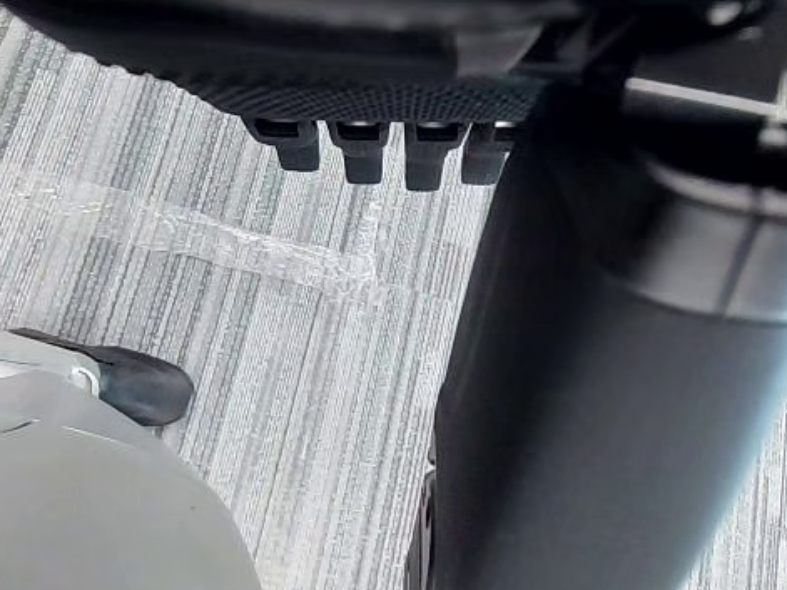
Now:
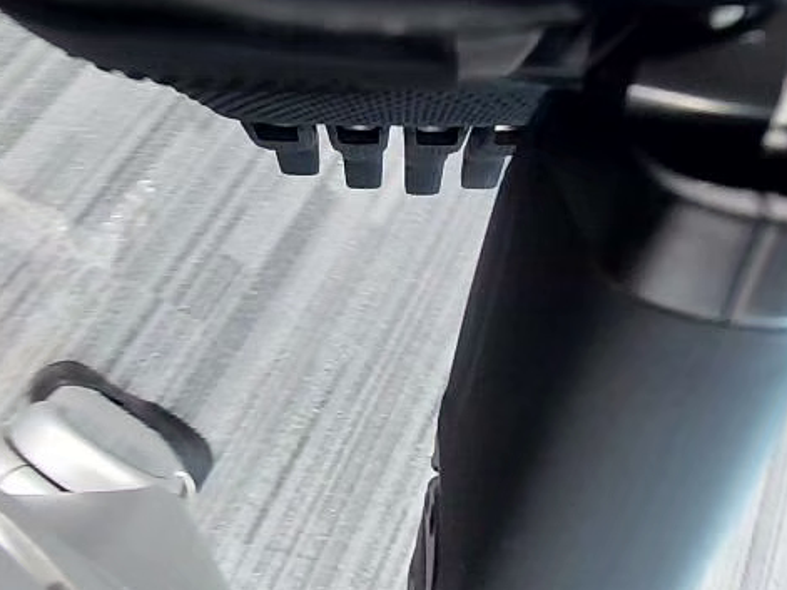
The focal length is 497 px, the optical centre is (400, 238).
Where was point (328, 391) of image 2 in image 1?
hidden
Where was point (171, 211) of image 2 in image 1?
[413, 229]
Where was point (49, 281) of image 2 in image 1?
[355, 311]
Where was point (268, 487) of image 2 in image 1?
hidden
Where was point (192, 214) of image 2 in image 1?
[428, 227]
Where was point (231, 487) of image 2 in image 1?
hidden
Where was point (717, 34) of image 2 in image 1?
on the gripper
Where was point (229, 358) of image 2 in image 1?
hidden
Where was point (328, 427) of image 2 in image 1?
hidden
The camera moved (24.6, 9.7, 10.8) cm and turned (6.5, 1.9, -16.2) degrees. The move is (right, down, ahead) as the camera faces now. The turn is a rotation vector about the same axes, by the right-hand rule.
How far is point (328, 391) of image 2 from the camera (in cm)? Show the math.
In image 1: hidden, so can't triangulate
Depth by eye ≈ 60.8 cm
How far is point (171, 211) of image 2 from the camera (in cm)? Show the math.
In image 1: (413, 229)
Lens distortion: small
With the camera's turn undone = (413, 229) rotated by (-6.5, -1.9, 16.2) degrees = (391, 286)
Shift in x = 391 - 171 = 220 px
Pixels from centre = 391 - 400 = -9 px
Depth = (focal length × move right - pixels from centre × move ahead) / shift = (497 × 24.6 - (-9) × 10.8) / 220 = (12226.2 - (-97.2)) / 220 = 12323.4 / 220 = 56.0 cm
